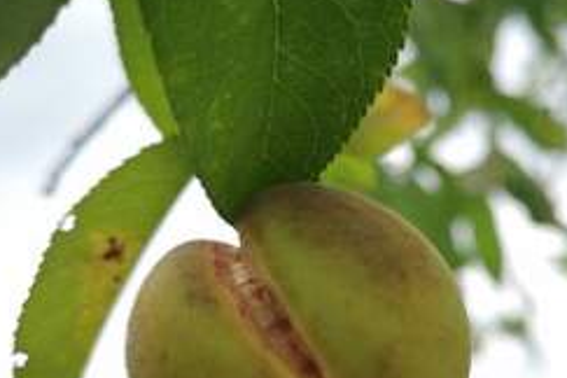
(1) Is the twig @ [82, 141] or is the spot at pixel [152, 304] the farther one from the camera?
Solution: the twig @ [82, 141]
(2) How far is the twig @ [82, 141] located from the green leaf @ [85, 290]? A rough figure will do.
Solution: around 4 centimeters
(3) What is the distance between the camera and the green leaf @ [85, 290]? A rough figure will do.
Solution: around 26 centimeters
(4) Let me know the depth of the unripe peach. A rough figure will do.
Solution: around 23 centimeters
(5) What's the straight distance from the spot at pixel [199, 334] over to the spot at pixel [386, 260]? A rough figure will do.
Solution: around 3 centimeters
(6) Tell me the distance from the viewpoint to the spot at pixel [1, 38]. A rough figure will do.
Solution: around 22 centimeters
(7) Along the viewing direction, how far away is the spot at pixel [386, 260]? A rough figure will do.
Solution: around 23 centimeters
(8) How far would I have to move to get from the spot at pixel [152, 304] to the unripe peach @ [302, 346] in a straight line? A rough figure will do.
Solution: around 2 centimeters
